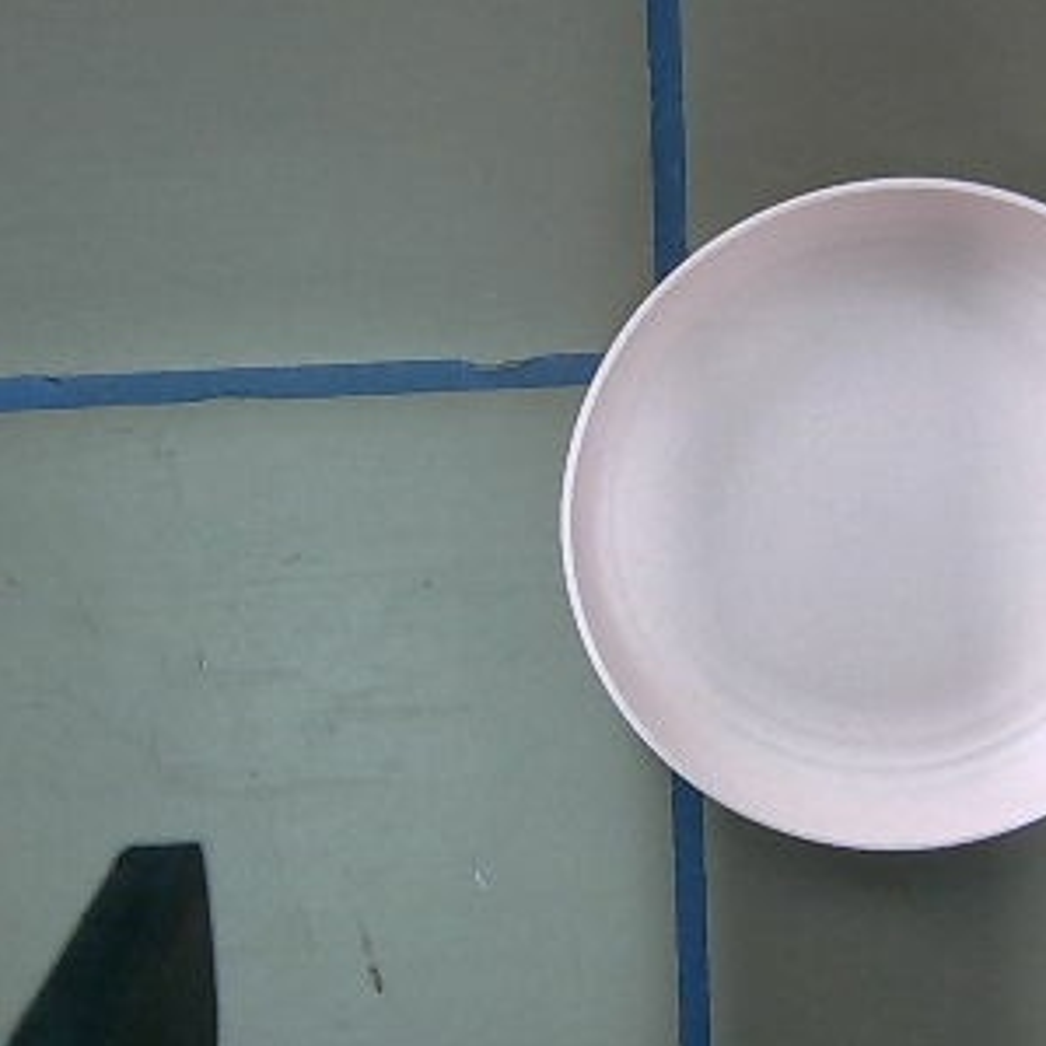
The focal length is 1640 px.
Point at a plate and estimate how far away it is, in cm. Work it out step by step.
Pixel: (907, 484)
Edges: (904, 180), (904, 848)
Span in the image = 848 - 180 = 668 px
Real span ~ 19.9 cm
Depth = focal length * real span / span in the image = 1640 * 19.9 / 668 = 48.9 cm
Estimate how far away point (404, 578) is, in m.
0.508
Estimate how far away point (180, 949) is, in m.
0.133
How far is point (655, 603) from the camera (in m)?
0.499
